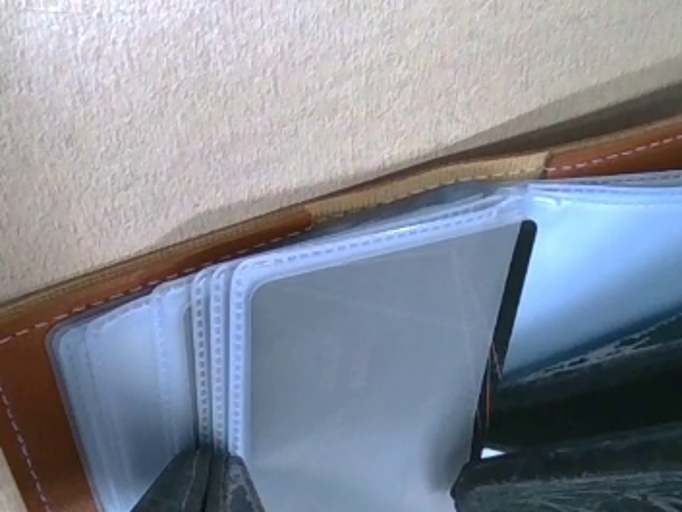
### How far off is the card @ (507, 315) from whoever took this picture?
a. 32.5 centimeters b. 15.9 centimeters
b

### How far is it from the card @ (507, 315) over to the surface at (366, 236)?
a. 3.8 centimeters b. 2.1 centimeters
a

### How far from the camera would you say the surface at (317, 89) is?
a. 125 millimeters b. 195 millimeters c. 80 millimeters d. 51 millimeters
a

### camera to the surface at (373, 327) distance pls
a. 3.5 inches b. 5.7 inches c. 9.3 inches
b

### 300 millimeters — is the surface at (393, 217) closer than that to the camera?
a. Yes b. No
a

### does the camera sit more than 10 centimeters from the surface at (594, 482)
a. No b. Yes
b

